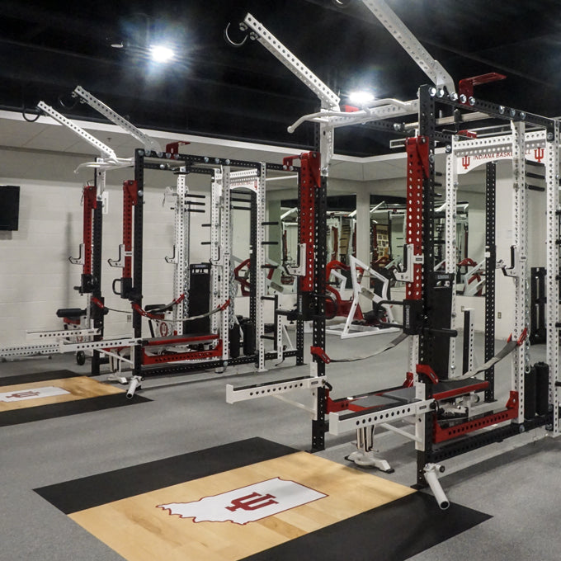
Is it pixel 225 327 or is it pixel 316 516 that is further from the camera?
pixel 225 327

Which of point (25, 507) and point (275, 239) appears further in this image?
point (275, 239)

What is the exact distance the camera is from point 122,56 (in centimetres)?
645

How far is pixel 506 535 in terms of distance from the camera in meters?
3.04

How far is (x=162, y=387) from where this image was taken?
6.45 meters

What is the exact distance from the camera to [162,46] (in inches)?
219

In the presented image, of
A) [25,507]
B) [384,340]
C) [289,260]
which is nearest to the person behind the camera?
[25,507]

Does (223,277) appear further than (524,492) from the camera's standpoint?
Yes

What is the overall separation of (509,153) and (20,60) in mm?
4742

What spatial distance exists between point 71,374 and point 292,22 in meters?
4.57

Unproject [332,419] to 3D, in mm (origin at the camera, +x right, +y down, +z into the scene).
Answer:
(274, 737, 3213)

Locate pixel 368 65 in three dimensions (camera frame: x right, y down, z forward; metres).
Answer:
(0.91, -2.21, 6.24)

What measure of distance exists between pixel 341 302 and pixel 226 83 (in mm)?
4141

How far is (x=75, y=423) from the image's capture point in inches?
201

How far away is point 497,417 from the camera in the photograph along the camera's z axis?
429 centimetres

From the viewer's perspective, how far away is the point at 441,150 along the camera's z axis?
311 inches

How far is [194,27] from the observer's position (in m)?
5.48

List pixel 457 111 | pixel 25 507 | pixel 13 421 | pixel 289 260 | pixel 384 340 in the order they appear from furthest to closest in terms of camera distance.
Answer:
pixel 289 260, pixel 384 340, pixel 13 421, pixel 457 111, pixel 25 507

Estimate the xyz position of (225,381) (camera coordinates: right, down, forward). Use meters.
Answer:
(-0.61, 1.13, 6.75)

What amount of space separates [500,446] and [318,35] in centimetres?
387

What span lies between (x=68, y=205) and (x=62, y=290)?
1207 mm

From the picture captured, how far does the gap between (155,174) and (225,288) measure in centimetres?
320

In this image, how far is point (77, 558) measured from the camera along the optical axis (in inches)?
110
